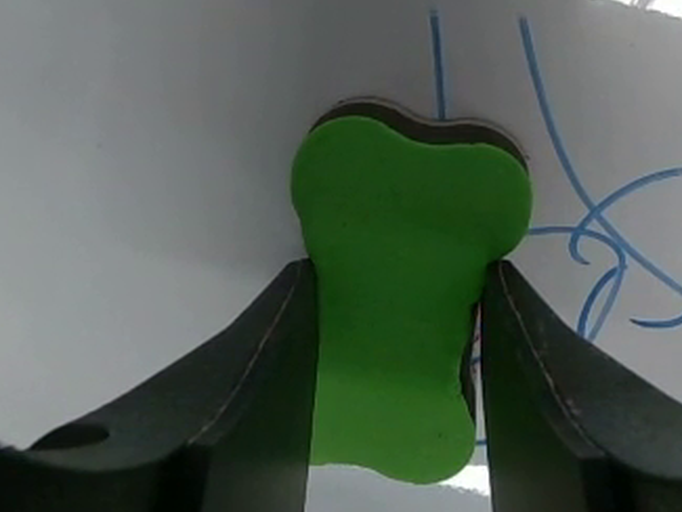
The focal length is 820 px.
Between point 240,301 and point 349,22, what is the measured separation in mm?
62

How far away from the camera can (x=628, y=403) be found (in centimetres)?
8.4

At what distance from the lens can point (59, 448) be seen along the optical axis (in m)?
0.07

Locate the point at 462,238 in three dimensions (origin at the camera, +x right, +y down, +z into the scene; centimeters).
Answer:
(2.0, -0.3, 13.6)

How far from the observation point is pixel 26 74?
155 mm

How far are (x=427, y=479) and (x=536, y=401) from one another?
0.259ft

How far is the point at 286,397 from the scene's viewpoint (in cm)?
10.7

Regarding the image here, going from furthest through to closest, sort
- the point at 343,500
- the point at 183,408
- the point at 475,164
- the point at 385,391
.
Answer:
the point at 343,500, the point at 385,391, the point at 475,164, the point at 183,408

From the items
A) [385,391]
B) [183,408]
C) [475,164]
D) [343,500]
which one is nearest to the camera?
[183,408]

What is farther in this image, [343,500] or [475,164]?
[343,500]

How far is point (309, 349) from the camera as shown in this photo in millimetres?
128

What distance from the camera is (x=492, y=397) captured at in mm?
126

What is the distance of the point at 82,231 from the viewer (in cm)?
16.9

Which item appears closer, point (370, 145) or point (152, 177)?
point (370, 145)

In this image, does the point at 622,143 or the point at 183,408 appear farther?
the point at 622,143

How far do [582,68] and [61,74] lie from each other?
9.6cm

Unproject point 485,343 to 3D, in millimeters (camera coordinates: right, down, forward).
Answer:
(24, 14, 133)

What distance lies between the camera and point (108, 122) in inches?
6.20

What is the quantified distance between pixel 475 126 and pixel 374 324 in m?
0.04

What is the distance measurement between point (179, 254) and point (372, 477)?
6.6 cm

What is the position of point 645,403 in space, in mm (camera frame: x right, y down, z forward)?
(32, 15, 85)

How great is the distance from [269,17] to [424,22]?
28mm

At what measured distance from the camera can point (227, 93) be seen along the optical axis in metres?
0.15
